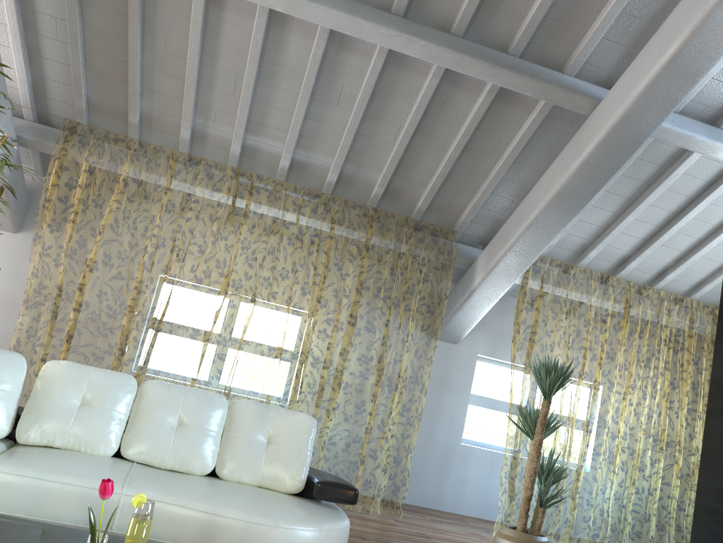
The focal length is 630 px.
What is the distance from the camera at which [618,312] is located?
12.4m

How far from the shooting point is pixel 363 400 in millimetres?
10912

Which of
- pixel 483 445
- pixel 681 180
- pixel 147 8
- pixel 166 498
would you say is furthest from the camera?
pixel 483 445

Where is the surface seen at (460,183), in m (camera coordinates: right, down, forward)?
(0.86, -0.76, 5.43)

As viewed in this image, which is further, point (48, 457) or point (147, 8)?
point (147, 8)

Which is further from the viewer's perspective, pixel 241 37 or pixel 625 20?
pixel 241 37

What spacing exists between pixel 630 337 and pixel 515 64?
9624mm

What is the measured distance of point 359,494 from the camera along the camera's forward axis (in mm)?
10202

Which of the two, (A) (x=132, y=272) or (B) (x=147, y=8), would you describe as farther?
(A) (x=132, y=272)

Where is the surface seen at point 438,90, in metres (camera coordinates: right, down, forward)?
(0.57, -1.35, 4.68)

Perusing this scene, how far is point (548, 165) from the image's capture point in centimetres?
516

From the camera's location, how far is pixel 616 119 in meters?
4.04

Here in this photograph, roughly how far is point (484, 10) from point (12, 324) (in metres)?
4.75

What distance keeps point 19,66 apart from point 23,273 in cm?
187

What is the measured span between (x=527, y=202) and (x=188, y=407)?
122 inches

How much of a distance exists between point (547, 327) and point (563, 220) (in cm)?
767

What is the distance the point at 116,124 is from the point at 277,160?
137 cm

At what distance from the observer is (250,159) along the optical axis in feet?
17.9

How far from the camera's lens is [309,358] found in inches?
420

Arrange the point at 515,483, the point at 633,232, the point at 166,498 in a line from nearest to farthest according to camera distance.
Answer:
the point at 166,498
the point at 633,232
the point at 515,483

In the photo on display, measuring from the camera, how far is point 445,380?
6438 mm

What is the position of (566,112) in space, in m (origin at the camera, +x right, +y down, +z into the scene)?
(1.55, -1.20, 4.72)

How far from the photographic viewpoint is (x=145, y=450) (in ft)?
10.2
